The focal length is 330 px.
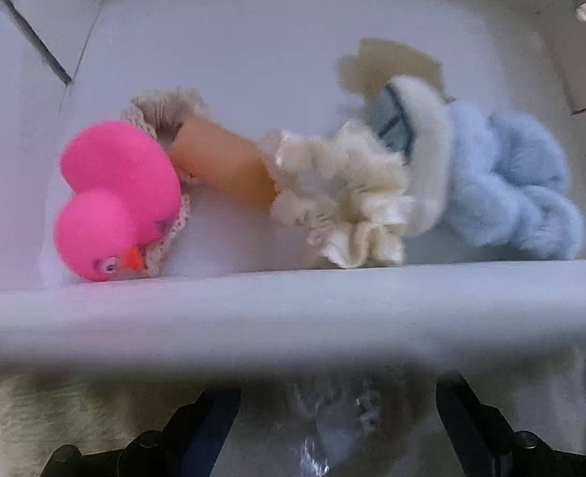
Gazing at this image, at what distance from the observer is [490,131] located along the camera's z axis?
11.3 cm

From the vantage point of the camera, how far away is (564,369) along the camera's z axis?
0.117m

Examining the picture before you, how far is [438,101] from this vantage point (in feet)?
0.350

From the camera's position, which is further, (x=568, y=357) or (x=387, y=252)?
(x=568, y=357)

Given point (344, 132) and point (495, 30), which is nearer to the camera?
point (344, 132)

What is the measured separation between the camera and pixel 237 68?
14.2cm

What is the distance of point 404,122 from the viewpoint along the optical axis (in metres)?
0.105

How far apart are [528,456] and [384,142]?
110 mm

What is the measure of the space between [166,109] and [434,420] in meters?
0.169

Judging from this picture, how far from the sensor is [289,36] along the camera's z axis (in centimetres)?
14.8

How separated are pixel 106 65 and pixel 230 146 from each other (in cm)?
10.5

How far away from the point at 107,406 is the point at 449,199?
0.507 feet

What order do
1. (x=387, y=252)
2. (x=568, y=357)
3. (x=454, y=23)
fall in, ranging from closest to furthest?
(x=387, y=252) → (x=568, y=357) → (x=454, y=23)

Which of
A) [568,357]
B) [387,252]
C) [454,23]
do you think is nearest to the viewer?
[387,252]

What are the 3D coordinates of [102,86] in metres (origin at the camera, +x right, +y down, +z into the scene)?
(-0.102, -0.083, 0.138)

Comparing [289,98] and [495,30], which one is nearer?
[289,98]

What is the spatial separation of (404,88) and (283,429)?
132mm

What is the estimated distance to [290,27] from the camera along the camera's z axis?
14.9 cm

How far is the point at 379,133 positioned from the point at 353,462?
0.124 m

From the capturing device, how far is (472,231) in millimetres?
116

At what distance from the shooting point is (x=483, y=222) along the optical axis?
111 mm

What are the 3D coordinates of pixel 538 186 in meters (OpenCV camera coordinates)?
(0.109, -0.028, 0.117)

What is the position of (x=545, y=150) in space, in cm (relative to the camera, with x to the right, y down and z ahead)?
(11.3, -4.6, 11.4)
